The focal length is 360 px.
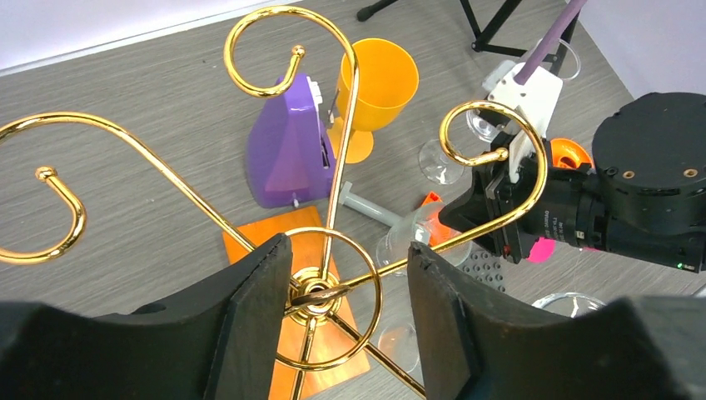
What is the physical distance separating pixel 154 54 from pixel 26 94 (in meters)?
0.162

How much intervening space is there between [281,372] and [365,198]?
24.2 centimetres

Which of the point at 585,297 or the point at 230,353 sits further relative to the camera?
the point at 585,297

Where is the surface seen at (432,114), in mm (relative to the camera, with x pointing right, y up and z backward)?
(126, 137, -571)

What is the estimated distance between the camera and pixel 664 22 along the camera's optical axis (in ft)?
2.019

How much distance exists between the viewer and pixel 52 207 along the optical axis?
0.423 meters

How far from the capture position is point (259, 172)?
0.419 meters

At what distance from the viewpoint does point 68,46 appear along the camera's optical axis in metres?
0.479

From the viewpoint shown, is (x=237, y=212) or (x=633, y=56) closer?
(x=237, y=212)

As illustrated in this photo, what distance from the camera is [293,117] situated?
311 millimetres

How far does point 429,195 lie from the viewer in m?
0.509

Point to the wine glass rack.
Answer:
(321,293)

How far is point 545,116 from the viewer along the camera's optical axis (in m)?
0.233

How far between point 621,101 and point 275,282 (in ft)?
2.567

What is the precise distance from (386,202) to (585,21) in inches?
22.82

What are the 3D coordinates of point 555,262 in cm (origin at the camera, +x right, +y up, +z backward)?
(30.6, -9.3, -53.9)

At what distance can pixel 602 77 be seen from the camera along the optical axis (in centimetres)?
67.2

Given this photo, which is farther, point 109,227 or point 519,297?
point 519,297
